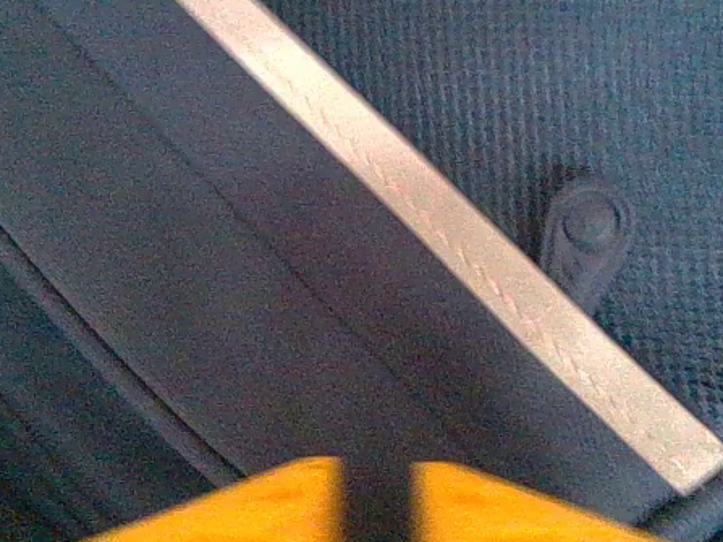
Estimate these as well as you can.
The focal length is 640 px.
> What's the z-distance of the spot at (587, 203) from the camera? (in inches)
4.0 inches.
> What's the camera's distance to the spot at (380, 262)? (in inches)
4.3 inches.
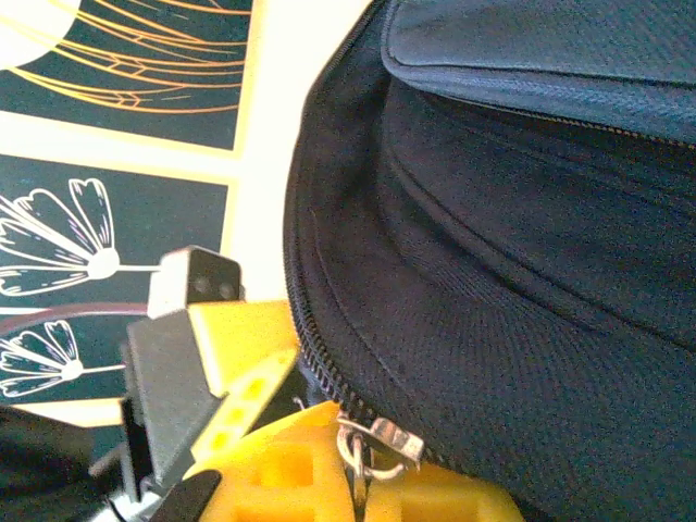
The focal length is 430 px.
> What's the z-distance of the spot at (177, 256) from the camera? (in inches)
9.7 inches.
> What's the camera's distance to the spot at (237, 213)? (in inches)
21.4 inches.
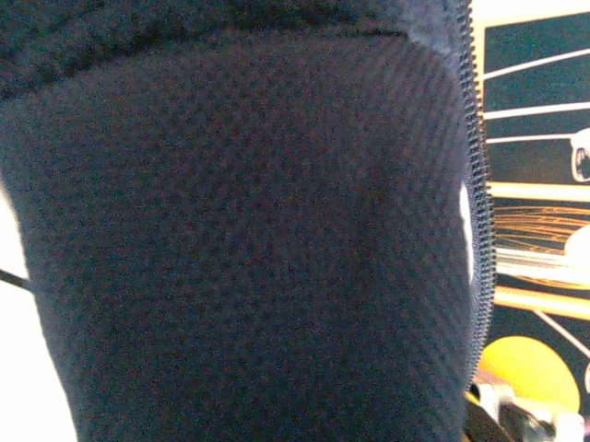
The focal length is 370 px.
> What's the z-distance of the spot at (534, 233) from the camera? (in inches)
29.3 inches.
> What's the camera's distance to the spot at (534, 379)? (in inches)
28.4 inches.
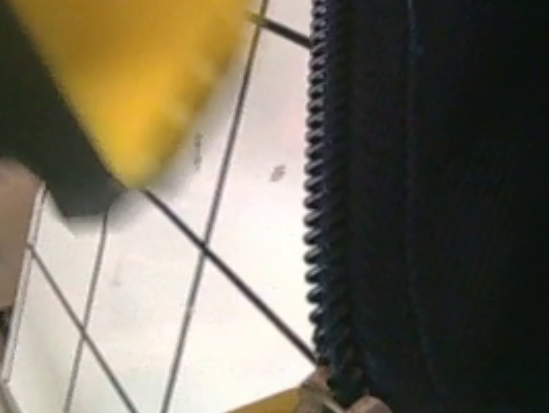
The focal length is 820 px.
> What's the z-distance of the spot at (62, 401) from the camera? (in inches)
19.1 inches.
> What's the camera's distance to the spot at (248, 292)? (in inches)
12.8 inches.
